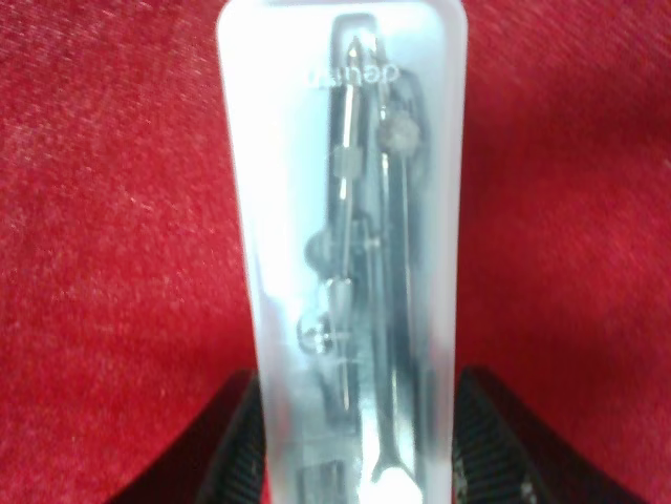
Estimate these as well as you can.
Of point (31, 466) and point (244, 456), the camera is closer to point (244, 456).
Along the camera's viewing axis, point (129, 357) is 203 millimeters out.
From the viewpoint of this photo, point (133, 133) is 177 millimeters away.
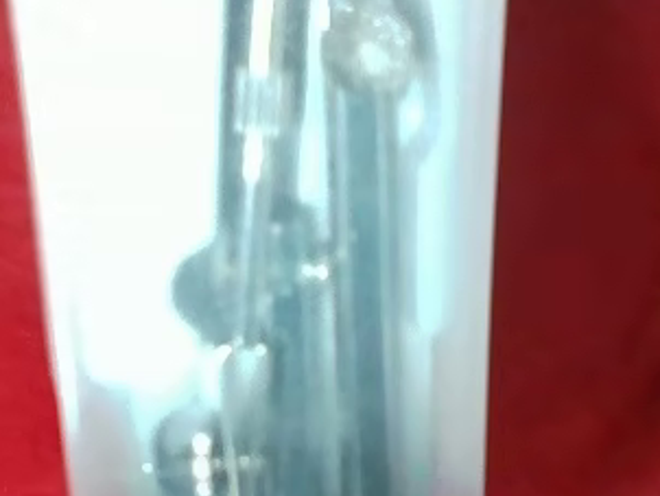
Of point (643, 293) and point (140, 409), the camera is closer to point (140, 409).
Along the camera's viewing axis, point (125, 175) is 102 millimeters out.
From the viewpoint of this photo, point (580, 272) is 235 millimeters away.
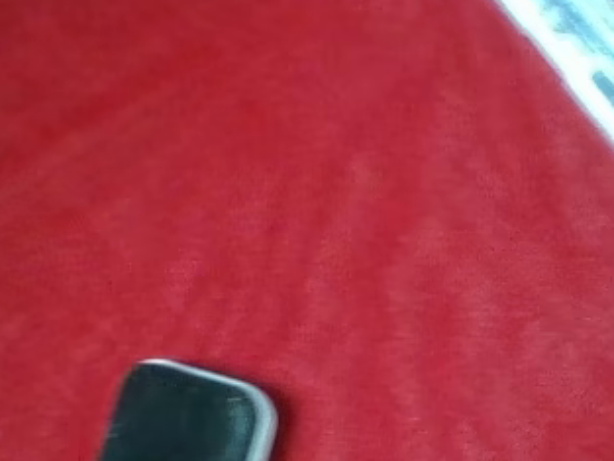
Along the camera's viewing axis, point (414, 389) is 467 millimeters out.
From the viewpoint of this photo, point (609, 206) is 477 millimeters away.
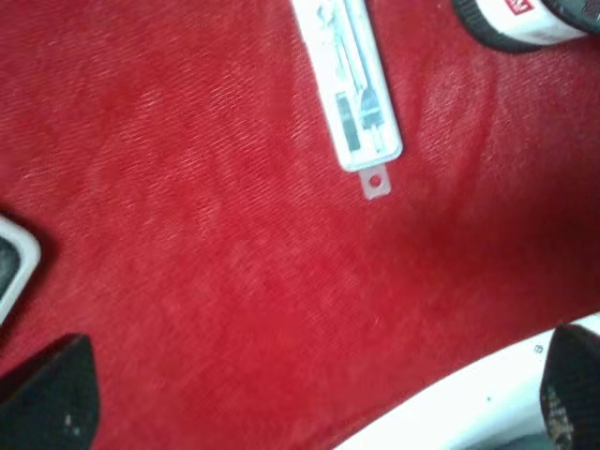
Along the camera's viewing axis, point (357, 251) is 343 millimeters out.
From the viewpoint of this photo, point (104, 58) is 308 millimeters away.
